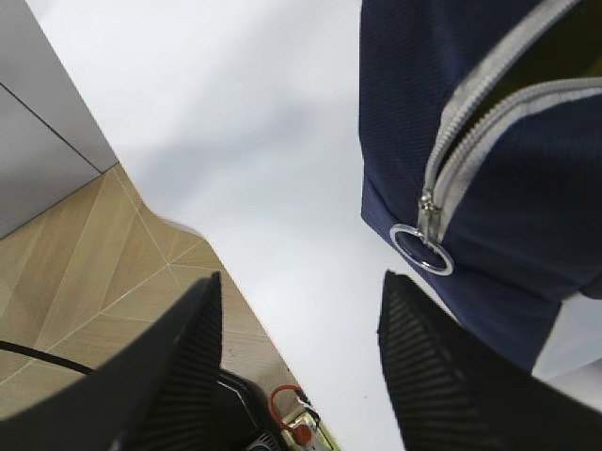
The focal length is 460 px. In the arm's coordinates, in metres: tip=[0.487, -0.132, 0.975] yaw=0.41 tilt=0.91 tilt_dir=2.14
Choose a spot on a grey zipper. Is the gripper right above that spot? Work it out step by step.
Grey zipper: at (533, 99)
Spot straight below the gripper: (351, 380)
Offset right in the picture ≈ 0.063 m
Offset up in the picture ≈ 0.044 m
Picture right, in the arm's axes = (cos(yaw), sin(yaw)) = (cos(0.41), sin(0.41)) = (0.917, 0.399)
Picture up, in the arm's axes = (-sin(yaw), cos(yaw)) = (-0.399, 0.917)
Move = offset right × picture right + offset up × picture up = 0.063 × (0.917, 0.399) + 0.044 × (-0.399, 0.917) = (0.040, 0.065) m
Goal = tip + move = (0.487, -0.132) + (0.040, 0.065) = (0.527, -0.067) m
Distance to move = √(0.040² + 0.065²) = 0.076 m
Lined up (within 0.02 m)? 0.076 ≥ 0.02, so no
